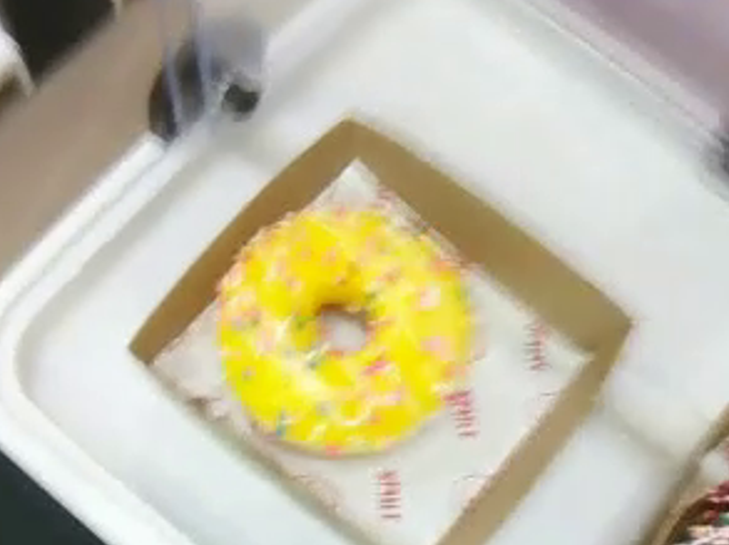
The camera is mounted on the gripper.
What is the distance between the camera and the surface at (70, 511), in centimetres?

29.9cm

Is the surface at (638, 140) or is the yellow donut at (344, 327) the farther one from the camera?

The surface at (638, 140)

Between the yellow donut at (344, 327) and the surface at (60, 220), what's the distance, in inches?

5.2in

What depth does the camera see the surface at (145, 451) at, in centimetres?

32.3cm

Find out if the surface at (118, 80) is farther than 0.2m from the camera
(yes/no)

Yes

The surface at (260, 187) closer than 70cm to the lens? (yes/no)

Yes

